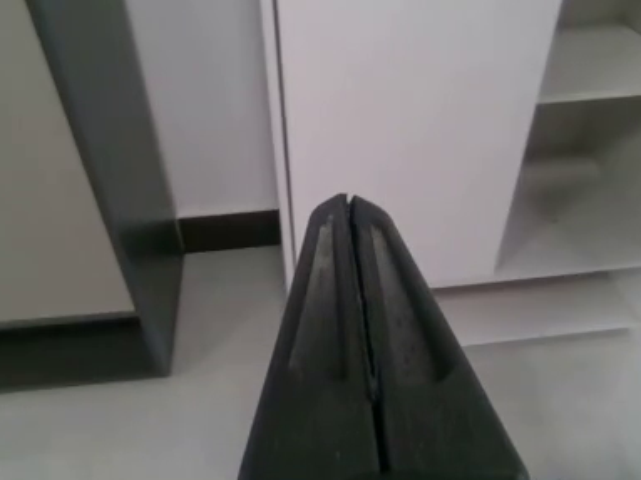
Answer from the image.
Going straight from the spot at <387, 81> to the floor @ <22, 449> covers 20.5 in.
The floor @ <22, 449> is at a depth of 22.1 in.
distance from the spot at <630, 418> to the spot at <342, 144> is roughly 16.9 in
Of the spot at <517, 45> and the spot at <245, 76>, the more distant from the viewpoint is the spot at <245, 76>.
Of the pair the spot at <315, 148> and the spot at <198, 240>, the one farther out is the spot at <198, 240>.
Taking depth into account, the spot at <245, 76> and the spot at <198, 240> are 10.1 in apart.
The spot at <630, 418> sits 22.8 in from the camera.
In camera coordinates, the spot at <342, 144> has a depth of 17.5 in.
